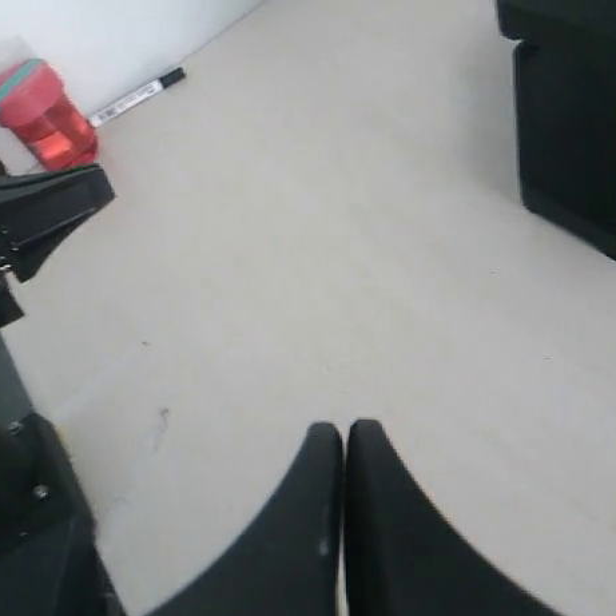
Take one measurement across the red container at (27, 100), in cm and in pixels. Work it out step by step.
True span ≈ 7.2 cm
Opposite edges: (22, 141), (66, 97)
Span in the image = √((66 - 22)² + (141 - 97)²) = 62 px
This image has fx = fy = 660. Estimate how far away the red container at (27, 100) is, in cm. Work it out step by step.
Distance = focal length × true span / span in the image = 660 × 7.2 / 62 = 76.6 cm
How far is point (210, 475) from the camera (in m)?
0.474
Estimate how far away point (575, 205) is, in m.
0.489
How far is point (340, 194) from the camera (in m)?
0.629
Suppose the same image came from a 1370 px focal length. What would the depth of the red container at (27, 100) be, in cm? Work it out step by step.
Distance = focal length × true span / span in the image = 1370 × 7.2 / 62 = 159.1 cm
